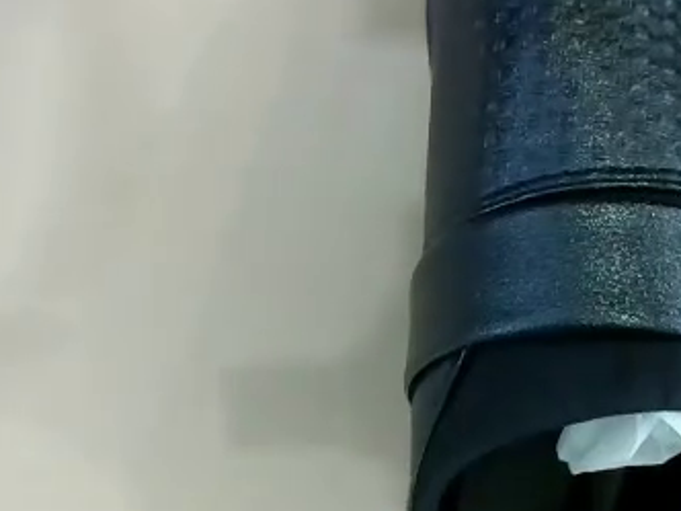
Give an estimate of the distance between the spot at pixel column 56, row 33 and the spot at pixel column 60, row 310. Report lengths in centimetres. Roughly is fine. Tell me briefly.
Best guess: 8 centimeters.
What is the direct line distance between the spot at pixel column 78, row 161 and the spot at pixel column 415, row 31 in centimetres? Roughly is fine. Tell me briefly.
Best guess: 10 centimeters.
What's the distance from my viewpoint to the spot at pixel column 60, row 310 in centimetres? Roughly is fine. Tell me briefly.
Roughly 22 centimeters.
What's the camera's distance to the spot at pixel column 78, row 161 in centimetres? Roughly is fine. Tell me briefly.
Its depth is about 21 centimeters.
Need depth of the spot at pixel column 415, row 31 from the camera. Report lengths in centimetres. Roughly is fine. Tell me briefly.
Around 19 centimeters.
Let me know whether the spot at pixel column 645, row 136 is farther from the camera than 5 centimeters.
yes
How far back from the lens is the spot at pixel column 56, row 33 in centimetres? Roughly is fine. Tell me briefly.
The depth is 20 centimeters.
